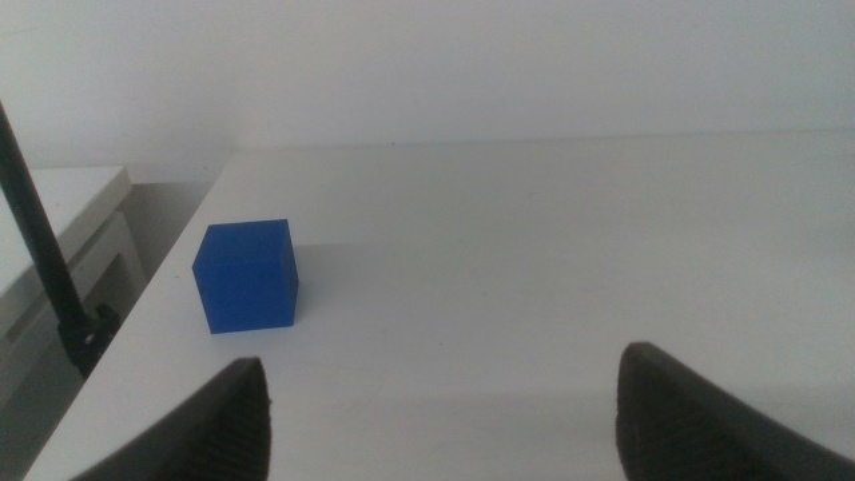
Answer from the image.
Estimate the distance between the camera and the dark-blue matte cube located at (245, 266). 0.361 meters
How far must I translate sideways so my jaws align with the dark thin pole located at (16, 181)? Left 0.290 meters
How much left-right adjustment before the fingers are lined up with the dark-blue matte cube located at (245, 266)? Left 0.113 meters
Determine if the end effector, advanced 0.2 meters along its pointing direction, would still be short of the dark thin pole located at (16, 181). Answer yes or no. Yes
